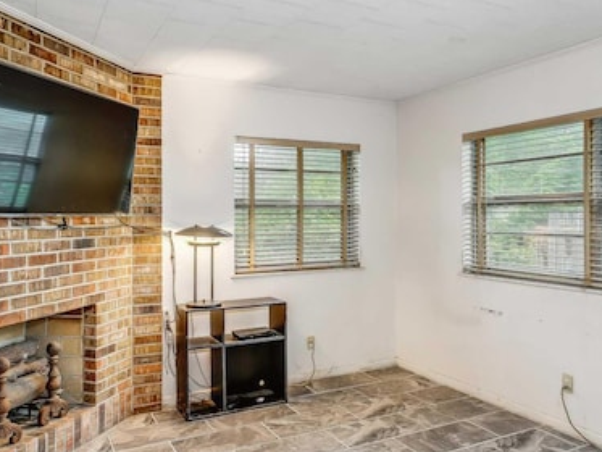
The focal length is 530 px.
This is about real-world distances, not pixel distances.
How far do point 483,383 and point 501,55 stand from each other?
7.91 feet

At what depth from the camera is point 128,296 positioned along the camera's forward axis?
379 cm

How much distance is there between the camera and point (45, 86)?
2663 mm

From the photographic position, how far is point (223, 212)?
4.17 metres

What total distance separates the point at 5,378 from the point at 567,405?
3.42 m

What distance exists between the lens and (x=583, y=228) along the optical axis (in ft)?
11.1

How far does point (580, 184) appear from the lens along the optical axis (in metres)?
3.41

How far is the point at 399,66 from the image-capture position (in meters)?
3.76

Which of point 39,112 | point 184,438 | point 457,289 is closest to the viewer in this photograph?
point 39,112

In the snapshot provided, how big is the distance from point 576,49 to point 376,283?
2.51 m

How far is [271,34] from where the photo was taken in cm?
310

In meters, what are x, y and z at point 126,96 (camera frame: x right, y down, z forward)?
(-1.25, -0.93, 3.75)

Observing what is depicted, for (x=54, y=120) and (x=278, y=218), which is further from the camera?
(x=278, y=218)

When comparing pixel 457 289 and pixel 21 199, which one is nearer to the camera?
pixel 21 199

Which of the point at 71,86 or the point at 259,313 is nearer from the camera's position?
the point at 71,86

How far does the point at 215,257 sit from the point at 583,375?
2678mm

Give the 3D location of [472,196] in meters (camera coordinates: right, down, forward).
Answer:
(1.36, -0.24, 4.19)

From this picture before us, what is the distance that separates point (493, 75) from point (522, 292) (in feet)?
5.29

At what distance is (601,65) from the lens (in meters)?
3.19

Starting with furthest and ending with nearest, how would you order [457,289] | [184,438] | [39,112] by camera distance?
[457,289], [184,438], [39,112]

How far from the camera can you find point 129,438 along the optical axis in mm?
3413

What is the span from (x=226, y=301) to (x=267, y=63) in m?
1.83

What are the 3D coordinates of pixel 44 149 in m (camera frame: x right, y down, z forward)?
(-1.33, -0.40, 2.71)
